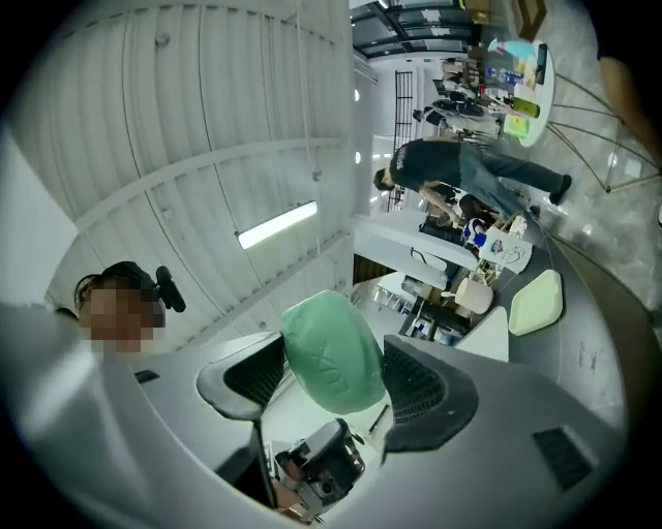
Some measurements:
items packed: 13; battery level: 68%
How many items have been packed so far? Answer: 13 items
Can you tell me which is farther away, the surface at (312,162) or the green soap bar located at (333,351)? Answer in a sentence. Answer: For the surface at (312,162) versus the green soap bar located at (333,351), the deeper object is the surface at (312,162).
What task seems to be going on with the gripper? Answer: Holding or picking up a green object.
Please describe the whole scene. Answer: A wide fisheye view shows a gripper with two dark, ridged fingers around a rounded green object with letters on it. Around it is a bright indoor workspace with a white ribbed ceiling, a long light and cluttered tables. One person stands leaning over a table, and another person's face is blurred out at the left.
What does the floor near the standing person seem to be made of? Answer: The floor looks like smooth, polished concrete.
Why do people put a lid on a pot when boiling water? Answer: A lid traps heat, so the water boils faster.
